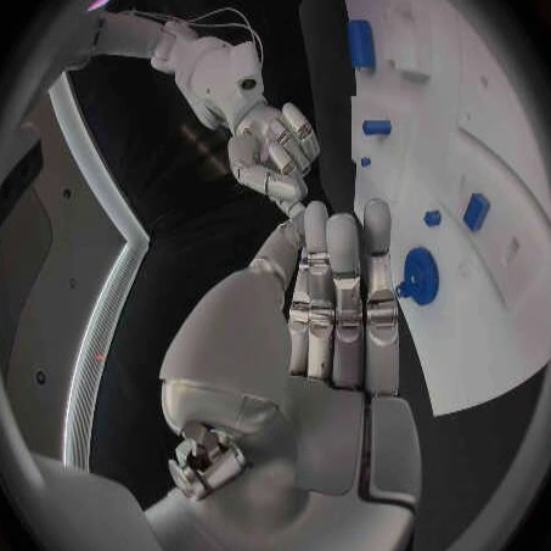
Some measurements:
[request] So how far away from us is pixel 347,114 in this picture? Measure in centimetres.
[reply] 28.5 centimeters.
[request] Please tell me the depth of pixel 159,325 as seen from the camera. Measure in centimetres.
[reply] 81.0 centimeters.
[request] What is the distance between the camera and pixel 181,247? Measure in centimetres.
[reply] 106.7 centimeters.
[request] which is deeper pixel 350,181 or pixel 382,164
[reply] Pixel 350,181.
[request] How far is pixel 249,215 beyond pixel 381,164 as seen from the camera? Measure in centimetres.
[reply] 81.1 centimeters.
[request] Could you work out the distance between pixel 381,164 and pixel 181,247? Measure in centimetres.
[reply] 120.9 centimeters.
